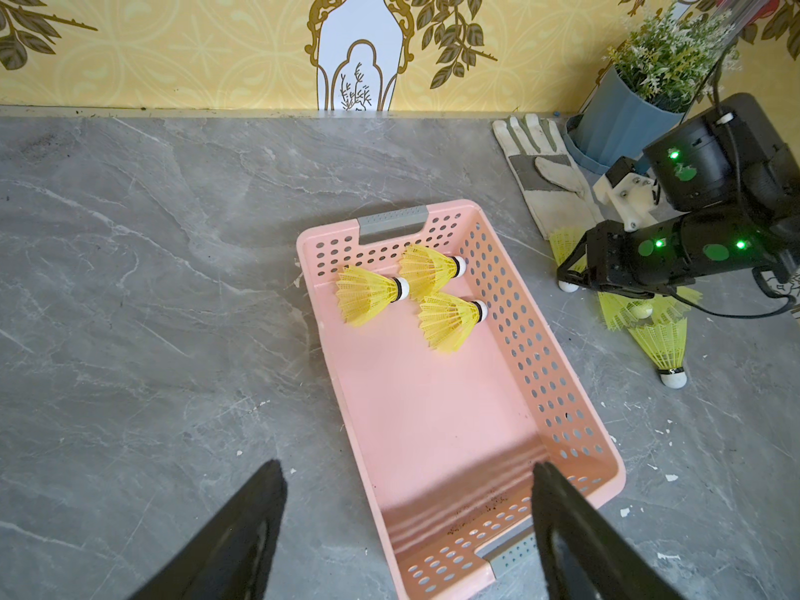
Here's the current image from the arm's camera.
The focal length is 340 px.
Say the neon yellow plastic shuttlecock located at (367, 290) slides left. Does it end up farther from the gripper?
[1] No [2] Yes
[2] Yes
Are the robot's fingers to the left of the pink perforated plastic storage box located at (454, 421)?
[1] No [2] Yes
[2] Yes
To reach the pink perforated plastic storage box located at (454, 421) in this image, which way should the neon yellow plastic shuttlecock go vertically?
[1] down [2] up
[1] down
